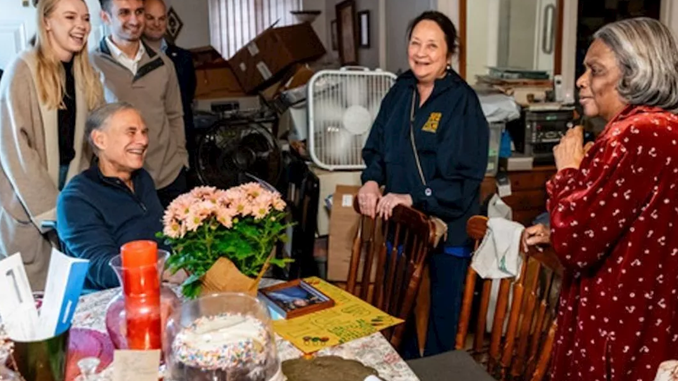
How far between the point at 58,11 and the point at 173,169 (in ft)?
2.76

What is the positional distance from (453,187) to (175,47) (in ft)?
6.68

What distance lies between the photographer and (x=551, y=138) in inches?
145

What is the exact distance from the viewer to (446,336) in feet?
7.32

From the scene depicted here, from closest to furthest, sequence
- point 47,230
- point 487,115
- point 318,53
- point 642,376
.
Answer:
1. point 642,376
2. point 47,230
3. point 487,115
4. point 318,53

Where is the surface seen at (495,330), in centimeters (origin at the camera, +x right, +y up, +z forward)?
(37, -33, 158)

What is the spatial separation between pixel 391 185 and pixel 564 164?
2.76 ft

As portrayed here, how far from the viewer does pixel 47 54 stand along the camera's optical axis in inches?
86.5

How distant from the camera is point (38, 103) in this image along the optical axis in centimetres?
218

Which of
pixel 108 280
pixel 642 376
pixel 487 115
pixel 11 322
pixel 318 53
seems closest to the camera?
pixel 11 322

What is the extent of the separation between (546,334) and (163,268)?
854mm

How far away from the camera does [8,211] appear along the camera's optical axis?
2218mm

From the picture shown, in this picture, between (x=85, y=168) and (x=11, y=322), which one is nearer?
(x=11, y=322)

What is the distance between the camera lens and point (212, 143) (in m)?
3.89

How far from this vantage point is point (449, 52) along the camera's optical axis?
7.40 ft

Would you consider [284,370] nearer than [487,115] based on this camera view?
Yes

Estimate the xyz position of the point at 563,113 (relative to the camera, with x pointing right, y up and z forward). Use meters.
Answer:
(1.27, 0.43, 3.70)

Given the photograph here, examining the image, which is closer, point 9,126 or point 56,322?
point 56,322

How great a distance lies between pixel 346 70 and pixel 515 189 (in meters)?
1.21

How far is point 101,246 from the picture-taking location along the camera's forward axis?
6.06 feet

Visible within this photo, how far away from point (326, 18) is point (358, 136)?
4.12m

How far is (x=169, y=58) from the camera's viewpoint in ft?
10.3

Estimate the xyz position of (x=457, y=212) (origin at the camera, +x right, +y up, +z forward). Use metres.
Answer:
(0.40, -0.07, 2.24)
